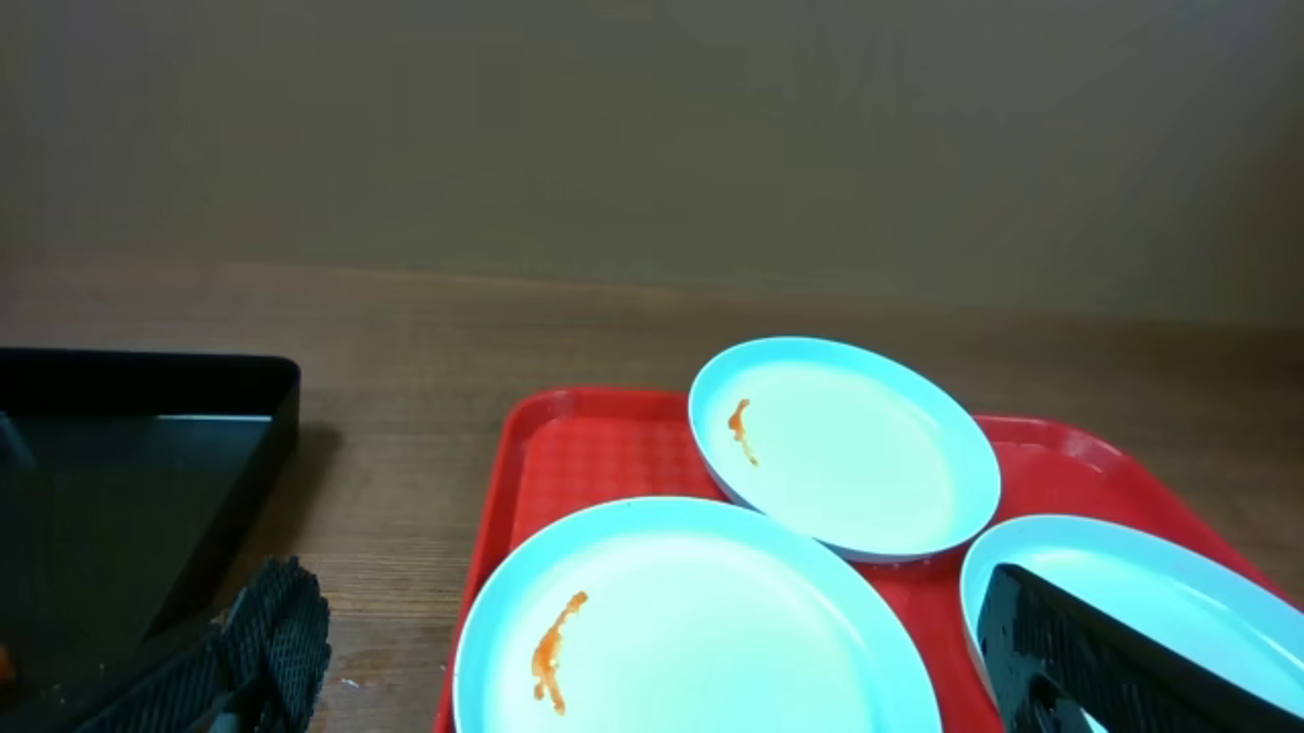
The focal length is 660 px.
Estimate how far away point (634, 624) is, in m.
0.290
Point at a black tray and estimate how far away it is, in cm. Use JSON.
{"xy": [147, 436], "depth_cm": 36.0}
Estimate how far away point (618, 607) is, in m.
0.296
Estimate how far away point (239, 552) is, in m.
0.305
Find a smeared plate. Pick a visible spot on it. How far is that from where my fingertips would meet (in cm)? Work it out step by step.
Where the fingertips would meet: at (647, 602), depth ≈ 9.5 cm
Smeared plate: at (730, 634), depth ≈ 29.1 cm
Ahead = object depth - fingertip depth = 29.1 - 9.5 = 19.6 cm
Right of the fingertips ≈ 3.5 cm
Down from the fingertips ≈ 8.3 cm
Distance = √(ahead² + right² + down²) = √(19.6² + 3.5² + 8.3²) = 21.6 cm
